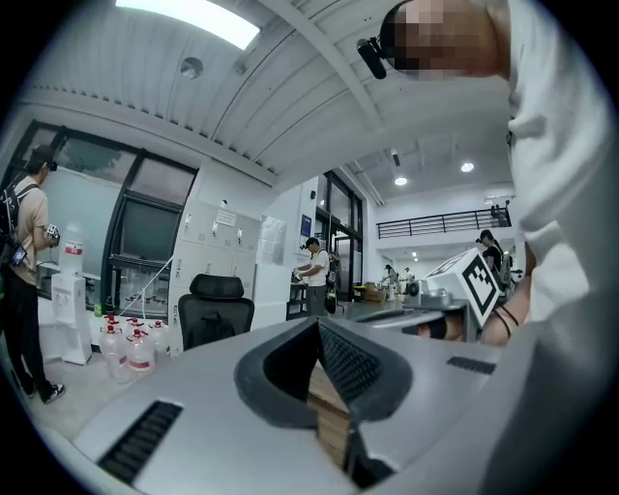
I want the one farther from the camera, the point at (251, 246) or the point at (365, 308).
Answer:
The point at (365, 308)
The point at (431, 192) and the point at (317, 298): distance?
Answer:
23.0 feet
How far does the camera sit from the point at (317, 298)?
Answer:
6.9 feet
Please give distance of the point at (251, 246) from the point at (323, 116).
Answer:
5.7 feet
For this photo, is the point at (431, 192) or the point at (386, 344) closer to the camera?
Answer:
The point at (386, 344)
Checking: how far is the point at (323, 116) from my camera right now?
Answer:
4.3 feet
